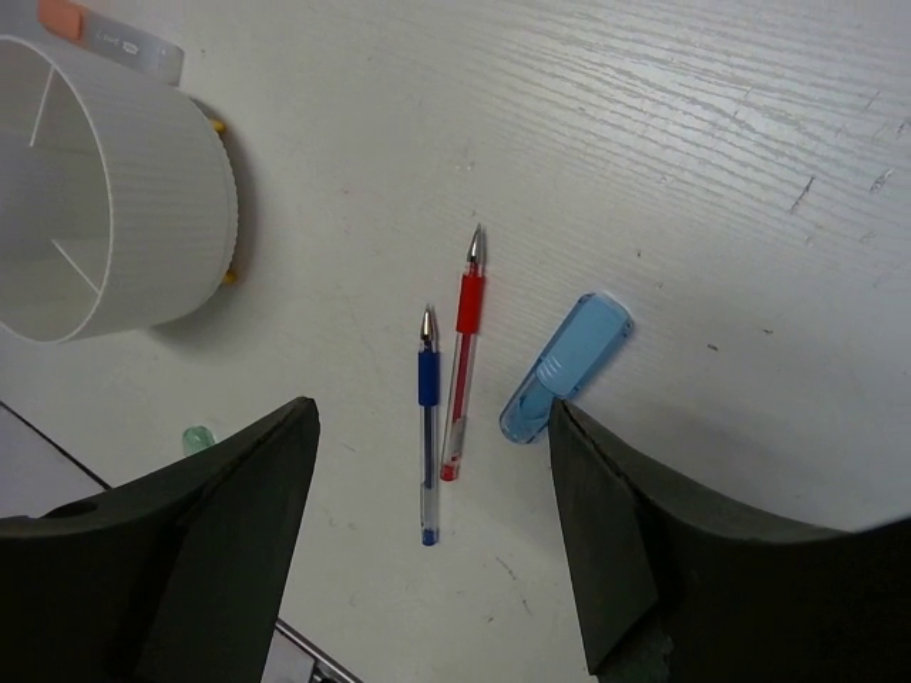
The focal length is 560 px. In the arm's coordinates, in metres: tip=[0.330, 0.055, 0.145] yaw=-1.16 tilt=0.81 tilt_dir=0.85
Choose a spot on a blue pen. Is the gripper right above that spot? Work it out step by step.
Blue pen: pixel (429, 356)
Going straight down, the gripper lands at: (553, 345)
Offset right in the image ≈ -0.067 m
Offset up in the image ≈ -0.012 m
Image right, in the arm's axes = (cos(yaw), sin(yaw)) = (cos(-1.16), sin(-1.16)) = (0.399, -0.917)
Image up, in the arm's axes = (-sin(yaw), cos(yaw)) = (0.917, 0.399)
Move = offset right * image right + offset up * image up = -0.067 * (0.399, -0.917) + (-0.012) * (0.917, 0.399) = (-0.038, 0.057) m
Goal = tip + move = (0.330, 0.055) + (-0.038, 0.057) = (0.292, 0.112) m
Length of the move = sqrt((-0.038)^2 + 0.057^2) = 0.069 m
Lined up (within 0.02 m)? 0.069 >= 0.02, so no
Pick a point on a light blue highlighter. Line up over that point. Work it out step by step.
Light blue highlighter: pixel (595, 327)
Going straight down, the gripper lands at: (553, 345)
Offset right in the image ≈ 0.019 m
Offset up in the image ≈ 0.009 m
Image right, in the arm's axes = (cos(yaw), sin(yaw)) = (cos(-1.16), sin(-1.16)) = (0.399, -0.917)
Image up, in the arm's axes = (-sin(yaw), cos(yaw)) = (0.917, 0.399)
Move = offset right * image right + offset up * image up = 0.019 * (0.399, -0.917) + 0.009 * (0.917, 0.399) = (0.016, -0.014) m
Goal = tip + move = (0.330, 0.055) + (0.016, -0.014) = (0.346, 0.041) m
Length of the move = sqrt(0.016^2 + (-0.014)^2) = 0.021 m
Lined up to begin with (within 0.02 m)? 0.021 >= 0.02, so no
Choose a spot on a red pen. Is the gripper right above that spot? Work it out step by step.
Red pen: pixel (473, 281)
Going straight down, the gripper lands at: (553, 345)
Offset right in the image ≈ -0.042 m
Offset up in the image ≈ 0.028 m
Image right, in the arm's axes = (cos(yaw), sin(yaw)) = (cos(-1.16), sin(-1.16)) = (0.399, -0.917)
Image up, in the arm's axes = (-sin(yaw), cos(yaw)) = (0.917, 0.399)
Move = offset right * image right + offset up * image up = -0.042 * (0.399, -0.917) + 0.028 * (0.917, 0.399) = (0.009, 0.050) m
Goal = tip + move = (0.330, 0.055) + (0.009, 0.050) = (0.339, 0.105) m
Length of the move = sqrt(0.009^2 + 0.050^2) = 0.051 m
Lined up (within 0.02 m)? 0.051 >= 0.02, so no
